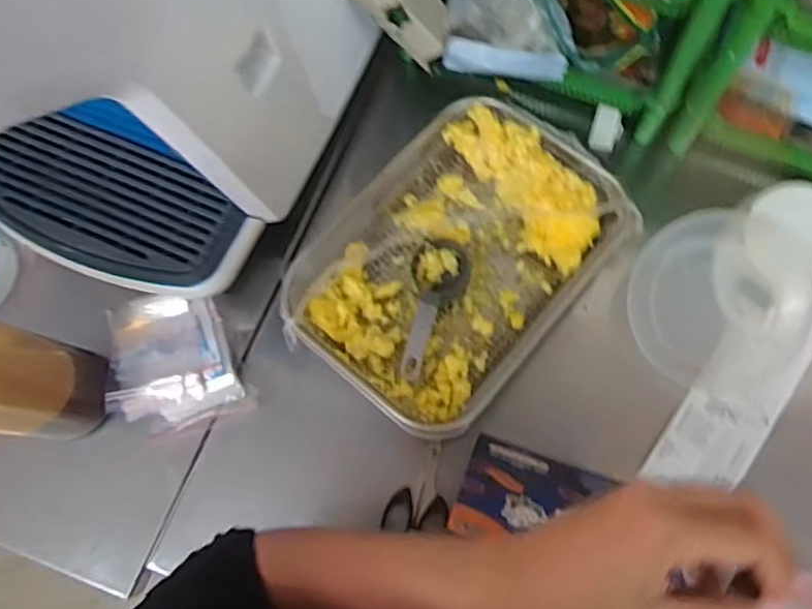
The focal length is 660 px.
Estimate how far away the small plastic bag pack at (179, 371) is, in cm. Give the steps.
Edge pixels: (105, 397), (254, 397)
Actual size ≈ 13.5 cm
Size in pixels = 254 − 105 = 149 px
Distance = focal length × actual size / size in pixels = 660 × 13.5 / 149 = 59.8 cm
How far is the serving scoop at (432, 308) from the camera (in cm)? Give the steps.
Edge pixels: (430, 240), (414, 381)
Actual size ≈ 13.1 cm
Size in pixels = √((430 − 414)² + (381 − 240)²) = 142 px
Distance = focal length × actual size / size in pixels = 660 × 13.1 / 142 = 60.9 cm
